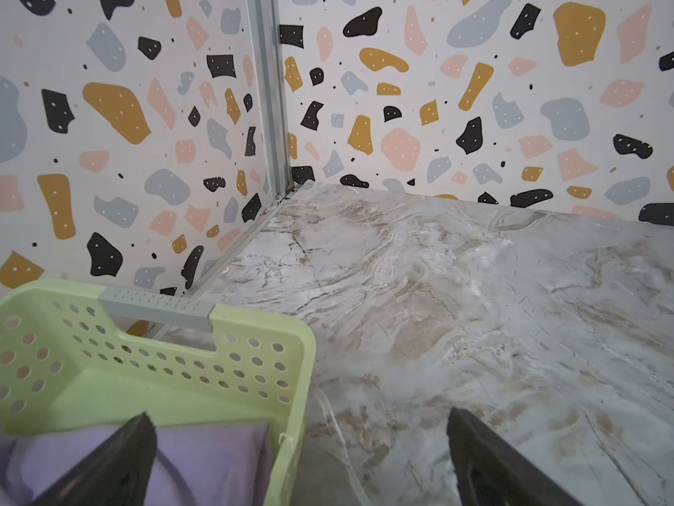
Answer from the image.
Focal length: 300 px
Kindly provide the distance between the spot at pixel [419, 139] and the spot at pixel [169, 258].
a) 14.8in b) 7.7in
a) 14.8in
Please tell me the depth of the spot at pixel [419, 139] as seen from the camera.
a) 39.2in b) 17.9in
b) 17.9in
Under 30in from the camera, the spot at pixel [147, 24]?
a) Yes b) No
a) Yes
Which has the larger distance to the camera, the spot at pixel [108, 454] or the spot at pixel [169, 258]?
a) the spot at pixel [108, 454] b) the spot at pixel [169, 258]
b) the spot at pixel [169, 258]
